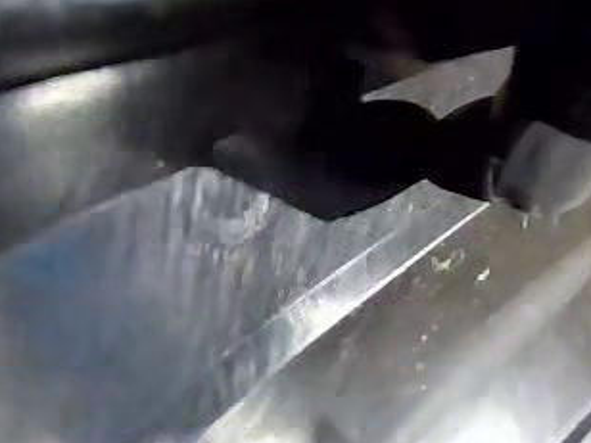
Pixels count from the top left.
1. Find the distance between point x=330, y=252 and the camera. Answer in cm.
12.1 cm.
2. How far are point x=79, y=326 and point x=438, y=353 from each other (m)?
0.089 m.
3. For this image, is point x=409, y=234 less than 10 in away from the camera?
Yes.
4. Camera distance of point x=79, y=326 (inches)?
3.4 in.
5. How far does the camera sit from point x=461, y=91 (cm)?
16.8 cm.
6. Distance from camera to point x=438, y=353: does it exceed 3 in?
Yes.
